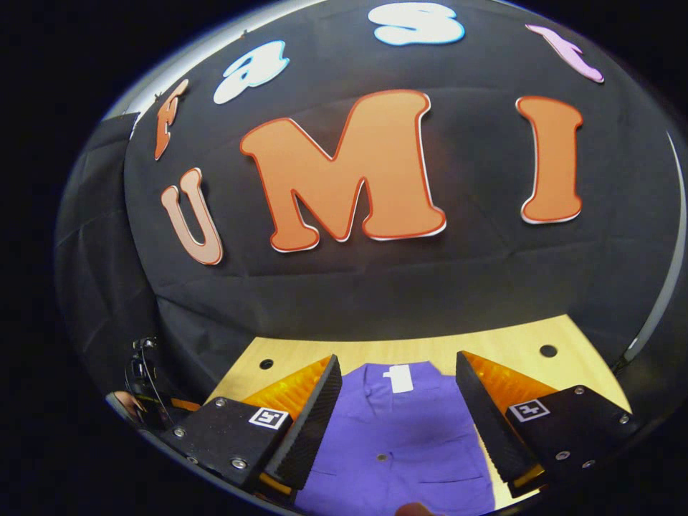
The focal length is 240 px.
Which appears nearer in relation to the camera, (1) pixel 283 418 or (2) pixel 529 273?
(1) pixel 283 418

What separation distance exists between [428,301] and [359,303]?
165 millimetres

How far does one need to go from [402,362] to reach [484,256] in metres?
0.38

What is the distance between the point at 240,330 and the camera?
719mm

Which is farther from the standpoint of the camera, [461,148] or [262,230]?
[262,230]

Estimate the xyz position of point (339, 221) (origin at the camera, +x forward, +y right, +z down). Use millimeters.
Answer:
(422, -10, -75)

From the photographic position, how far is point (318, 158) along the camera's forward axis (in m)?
0.36

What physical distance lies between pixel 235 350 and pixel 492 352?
868 mm

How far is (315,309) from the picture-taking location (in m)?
0.60

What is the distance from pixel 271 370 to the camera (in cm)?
61.9

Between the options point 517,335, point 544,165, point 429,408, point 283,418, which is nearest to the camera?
point 283,418

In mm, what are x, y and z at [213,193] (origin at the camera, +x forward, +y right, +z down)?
(460, -311, -167)

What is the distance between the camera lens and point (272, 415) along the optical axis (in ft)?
0.23

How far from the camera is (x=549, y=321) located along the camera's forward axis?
476 millimetres

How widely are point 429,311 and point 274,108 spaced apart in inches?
24.18

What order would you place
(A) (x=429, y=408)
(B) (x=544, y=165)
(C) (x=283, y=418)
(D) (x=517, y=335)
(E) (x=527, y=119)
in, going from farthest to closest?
(D) (x=517, y=335) > (A) (x=429, y=408) > (B) (x=544, y=165) > (E) (x=527, y=119) > (C) (x=283, y=418)

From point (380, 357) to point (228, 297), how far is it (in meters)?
0.50

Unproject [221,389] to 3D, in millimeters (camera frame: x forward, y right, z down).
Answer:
(543, -418, 453)

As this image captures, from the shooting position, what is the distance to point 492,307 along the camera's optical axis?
0.48m

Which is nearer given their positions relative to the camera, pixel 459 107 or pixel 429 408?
pixel 459 107

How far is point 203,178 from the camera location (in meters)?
0.44

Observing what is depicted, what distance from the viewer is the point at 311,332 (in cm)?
66.9

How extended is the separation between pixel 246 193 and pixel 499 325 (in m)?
0.74
